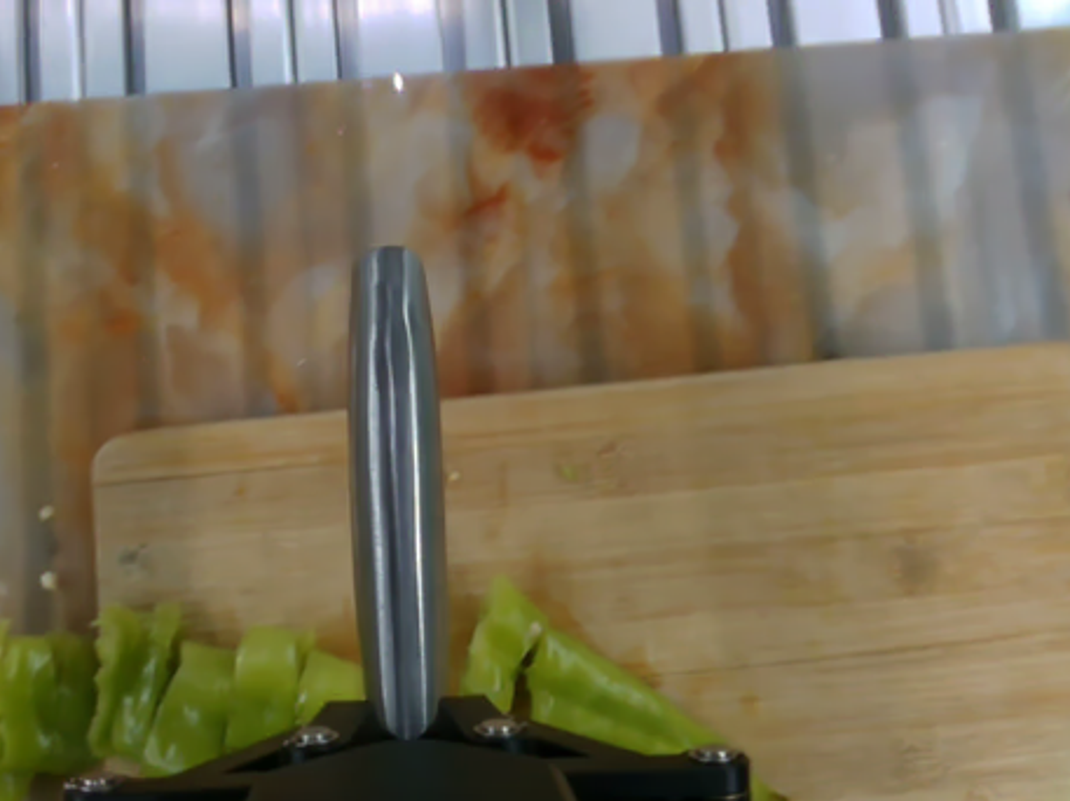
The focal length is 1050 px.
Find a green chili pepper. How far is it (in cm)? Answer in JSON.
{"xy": [186, 741], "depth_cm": 32.8}
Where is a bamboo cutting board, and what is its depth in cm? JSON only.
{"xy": [820, 535], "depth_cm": 35.1}
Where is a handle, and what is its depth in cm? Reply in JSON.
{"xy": [389, 617], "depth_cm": 15.0}
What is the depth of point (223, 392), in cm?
38.3
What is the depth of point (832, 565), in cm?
35.0
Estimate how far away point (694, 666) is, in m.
0.347
